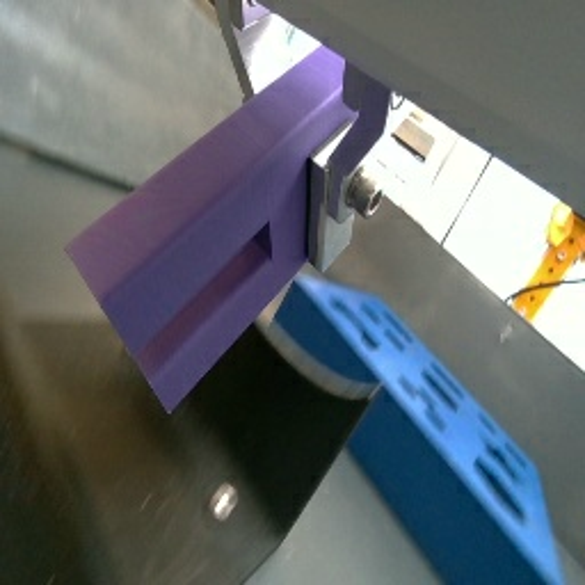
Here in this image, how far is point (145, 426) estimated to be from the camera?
156mm

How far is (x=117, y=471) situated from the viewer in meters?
0.133

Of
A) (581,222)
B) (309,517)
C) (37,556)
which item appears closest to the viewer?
(37,556)

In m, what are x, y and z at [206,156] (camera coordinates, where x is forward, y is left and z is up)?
(0.109, 0.024, 0.031)

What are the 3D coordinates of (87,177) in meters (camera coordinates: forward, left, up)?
(0.305, 0.170, 0.075)

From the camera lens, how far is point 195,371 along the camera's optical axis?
12.6 centimetres

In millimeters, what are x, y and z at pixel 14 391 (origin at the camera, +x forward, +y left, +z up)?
(130, 100, -27)

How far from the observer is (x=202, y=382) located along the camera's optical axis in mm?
189

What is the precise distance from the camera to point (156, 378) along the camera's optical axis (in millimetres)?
112

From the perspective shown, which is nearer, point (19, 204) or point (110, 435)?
point (110, 435)

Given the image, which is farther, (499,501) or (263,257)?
(499,501)

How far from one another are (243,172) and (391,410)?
0.191m

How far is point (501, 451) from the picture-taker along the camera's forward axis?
0.332m

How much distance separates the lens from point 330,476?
231mm

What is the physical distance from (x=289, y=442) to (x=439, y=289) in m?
0.451

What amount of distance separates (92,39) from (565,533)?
2.159ft

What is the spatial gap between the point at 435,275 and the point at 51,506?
0.538m

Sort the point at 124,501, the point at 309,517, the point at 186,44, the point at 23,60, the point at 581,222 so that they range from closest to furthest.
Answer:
the point at 124,501, the point at 309,517, the point at 23,60, the point at 186,44, the point at 581,222

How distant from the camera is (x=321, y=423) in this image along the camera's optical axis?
154 mm

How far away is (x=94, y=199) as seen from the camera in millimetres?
286

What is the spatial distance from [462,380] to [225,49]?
1.587 ft

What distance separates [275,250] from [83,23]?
0.975 feet

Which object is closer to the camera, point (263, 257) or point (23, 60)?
point (263, 257)
